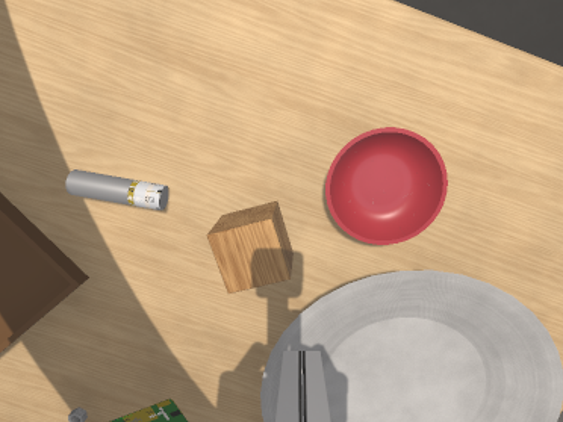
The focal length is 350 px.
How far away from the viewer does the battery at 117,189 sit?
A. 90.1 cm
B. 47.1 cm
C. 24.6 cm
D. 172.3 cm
C.
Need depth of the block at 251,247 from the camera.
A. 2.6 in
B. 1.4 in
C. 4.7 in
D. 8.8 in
D.
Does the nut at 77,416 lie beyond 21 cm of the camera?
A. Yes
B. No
A.
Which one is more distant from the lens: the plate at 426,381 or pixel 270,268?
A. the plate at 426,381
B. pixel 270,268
A.
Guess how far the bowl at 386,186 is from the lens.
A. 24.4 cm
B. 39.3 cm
A.
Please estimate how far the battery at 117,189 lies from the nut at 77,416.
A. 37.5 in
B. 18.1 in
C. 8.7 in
C.
